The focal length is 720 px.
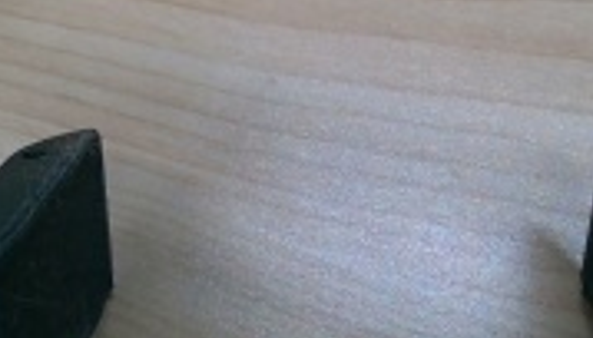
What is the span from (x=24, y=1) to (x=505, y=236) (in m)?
0.092

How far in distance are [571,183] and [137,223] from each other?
6.7 cm

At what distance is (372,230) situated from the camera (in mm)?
109

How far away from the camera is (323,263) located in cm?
10.6

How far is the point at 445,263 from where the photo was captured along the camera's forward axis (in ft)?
0.350

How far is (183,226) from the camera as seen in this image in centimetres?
10.9

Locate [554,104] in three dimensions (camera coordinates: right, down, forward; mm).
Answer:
(43, -11, 120)

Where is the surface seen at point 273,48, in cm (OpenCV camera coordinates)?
(-0.4, -2.1, 12.4)

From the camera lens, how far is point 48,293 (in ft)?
0.228

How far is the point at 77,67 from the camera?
0.122 metres

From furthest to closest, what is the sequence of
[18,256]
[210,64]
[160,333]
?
[210,64]
[160,333]
[18,256]

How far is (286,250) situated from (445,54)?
1.78 inches

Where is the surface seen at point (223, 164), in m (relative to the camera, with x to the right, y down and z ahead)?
(-0.011, -0.001, 0.114)

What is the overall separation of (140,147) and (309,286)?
1.39 inches

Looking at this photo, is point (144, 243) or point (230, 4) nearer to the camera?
point (144, 243)

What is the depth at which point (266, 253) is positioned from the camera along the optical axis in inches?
4.21

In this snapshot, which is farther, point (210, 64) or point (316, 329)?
point (210, 64)

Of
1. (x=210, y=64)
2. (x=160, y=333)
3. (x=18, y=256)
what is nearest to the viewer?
(x=18, y=256)

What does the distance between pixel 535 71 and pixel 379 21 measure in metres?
0.028

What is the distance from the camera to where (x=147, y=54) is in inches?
4.85

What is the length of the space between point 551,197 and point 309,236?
0.125 ft

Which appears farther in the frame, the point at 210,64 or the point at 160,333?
the point at 210,64

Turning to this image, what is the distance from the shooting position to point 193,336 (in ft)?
0.332
